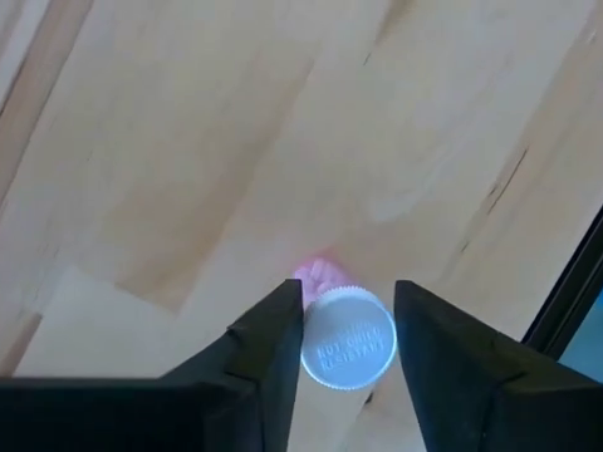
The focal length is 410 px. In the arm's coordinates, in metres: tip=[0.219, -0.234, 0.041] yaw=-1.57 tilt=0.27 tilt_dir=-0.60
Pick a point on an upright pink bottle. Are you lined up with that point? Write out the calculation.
Upright pink bottle: at (347, 340)
Where the gripper would land: (355, 300)
Offset right in the picture ≈ -0.004 m
Offset up in the picture ≈ -0.010 m
Picture right, in the arm's axes = (cos(yaw), sin(yaw)) = (cos(-1.57), sin(-1.57)) = (0.001, -1.000)
Picture up, in the arm's axes = (-sin(yaw), cos(yaw)) = (1.000, 0.001)
Move = offset right * picture right + offset up * picture up = -0.004 * (0.001, -1.000) + (-0.010) * (1.000, 0.001) = (-0.010, 0.004) m
Target = tip + move = (0.219, -0.234) + (-0.010, 0.004) = (0.209, -0.230) m
Distance to move = sqrt((-0.010)^2 + 0.004^2) = 0.011 m
Lined up (within 0.02 m)? 0.011 < 0.02, so yes
